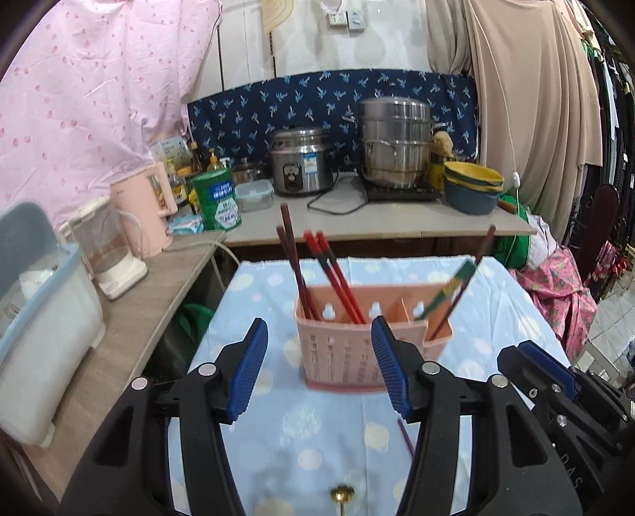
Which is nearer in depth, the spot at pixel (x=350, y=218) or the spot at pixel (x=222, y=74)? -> The spot at pixel (x=350, y=218)
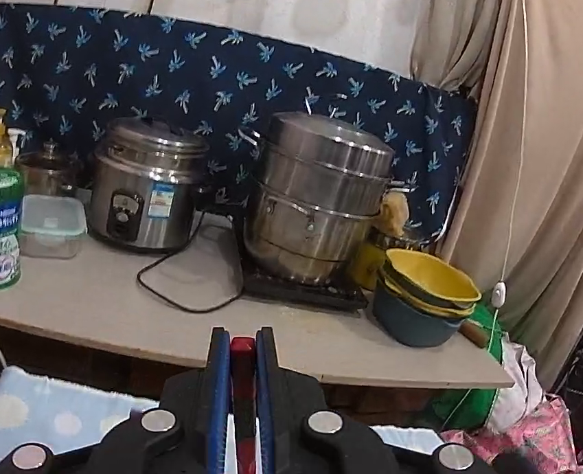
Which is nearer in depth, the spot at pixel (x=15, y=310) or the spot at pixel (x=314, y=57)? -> The spot at pixel (x=15, y=310)
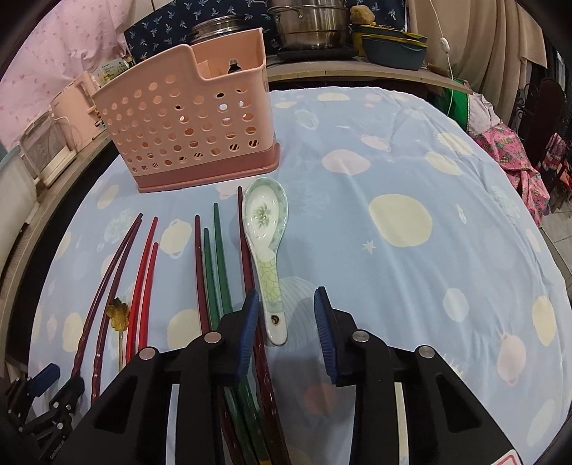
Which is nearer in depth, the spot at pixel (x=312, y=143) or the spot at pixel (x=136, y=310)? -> The spot at pixel (x=136, y=310)
